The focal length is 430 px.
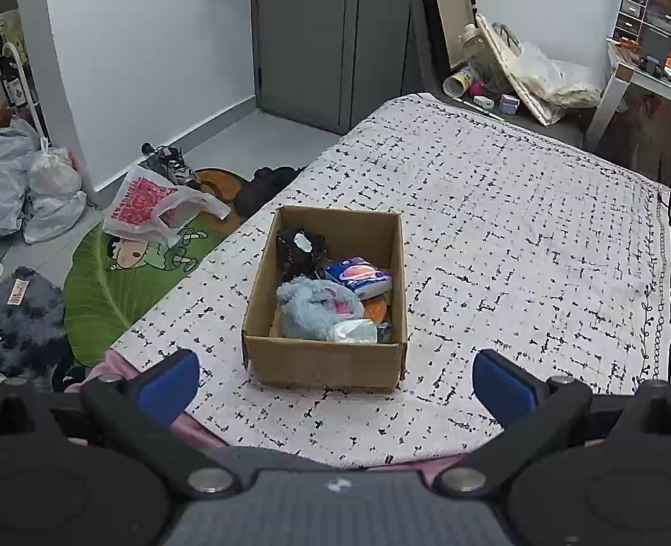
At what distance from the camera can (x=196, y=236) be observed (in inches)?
50.61

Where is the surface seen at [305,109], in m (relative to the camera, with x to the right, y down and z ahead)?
(-0.137, -0.727, 1.833)

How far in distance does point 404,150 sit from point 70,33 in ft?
3.546

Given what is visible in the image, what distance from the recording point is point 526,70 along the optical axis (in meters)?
0.989

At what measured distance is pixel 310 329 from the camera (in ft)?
1.453

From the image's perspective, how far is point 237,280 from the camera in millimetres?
565

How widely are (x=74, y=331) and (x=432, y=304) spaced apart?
0.953 metres

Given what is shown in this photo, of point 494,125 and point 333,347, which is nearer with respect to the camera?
point 333,347

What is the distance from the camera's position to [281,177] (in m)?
1.434

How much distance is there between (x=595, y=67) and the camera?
1059 mm

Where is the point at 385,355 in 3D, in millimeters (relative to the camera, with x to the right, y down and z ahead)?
(47, 78, 401)

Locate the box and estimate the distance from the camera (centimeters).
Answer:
(325, 363), 42.0 centimeters

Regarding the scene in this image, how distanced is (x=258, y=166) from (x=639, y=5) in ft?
4.698

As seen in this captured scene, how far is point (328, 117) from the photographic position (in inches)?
70.65

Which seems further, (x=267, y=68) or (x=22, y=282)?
(x=267, y=68)

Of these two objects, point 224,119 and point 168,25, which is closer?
point 168,25

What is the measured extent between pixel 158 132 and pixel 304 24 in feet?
2.404

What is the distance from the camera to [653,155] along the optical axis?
0.997 metres
